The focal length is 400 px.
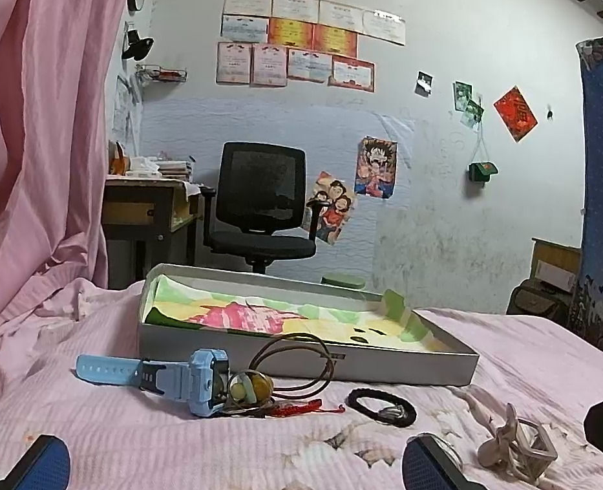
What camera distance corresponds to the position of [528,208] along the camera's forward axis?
260.0 centimetres

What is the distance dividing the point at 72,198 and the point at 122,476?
37.82 inches

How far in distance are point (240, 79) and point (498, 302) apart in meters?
2.26

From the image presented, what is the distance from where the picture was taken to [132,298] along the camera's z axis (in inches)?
19.17

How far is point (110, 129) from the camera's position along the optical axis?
1588 millimetres

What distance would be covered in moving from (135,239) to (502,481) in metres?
1.09

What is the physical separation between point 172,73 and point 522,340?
215.4cm

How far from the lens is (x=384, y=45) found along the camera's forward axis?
231.6 centimetres

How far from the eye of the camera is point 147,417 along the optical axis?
0.662 ft

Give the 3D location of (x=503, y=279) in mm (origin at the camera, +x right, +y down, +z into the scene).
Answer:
(1469, 180, 2619)

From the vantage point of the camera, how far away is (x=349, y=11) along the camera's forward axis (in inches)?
88.83

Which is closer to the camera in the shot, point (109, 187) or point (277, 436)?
point (277, 436)

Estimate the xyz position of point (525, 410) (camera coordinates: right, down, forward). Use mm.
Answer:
(231, 148, 325)

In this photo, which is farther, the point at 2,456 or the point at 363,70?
the point at 363,70

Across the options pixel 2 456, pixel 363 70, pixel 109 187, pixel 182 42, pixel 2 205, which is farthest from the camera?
pixel 363 70

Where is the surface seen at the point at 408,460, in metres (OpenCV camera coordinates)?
(0.034, 0.061, 0.102)

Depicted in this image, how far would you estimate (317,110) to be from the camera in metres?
2.29

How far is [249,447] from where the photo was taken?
0.18 meters

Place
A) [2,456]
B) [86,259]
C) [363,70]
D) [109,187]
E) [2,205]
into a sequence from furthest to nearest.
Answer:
[363,70] > [109,187] > [86,259] > [2,205] > [2,456]

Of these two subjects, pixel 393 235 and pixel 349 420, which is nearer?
pixel 349 420

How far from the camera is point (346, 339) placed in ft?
1.49

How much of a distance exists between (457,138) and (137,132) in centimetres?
197.2

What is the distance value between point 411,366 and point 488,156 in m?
2.58
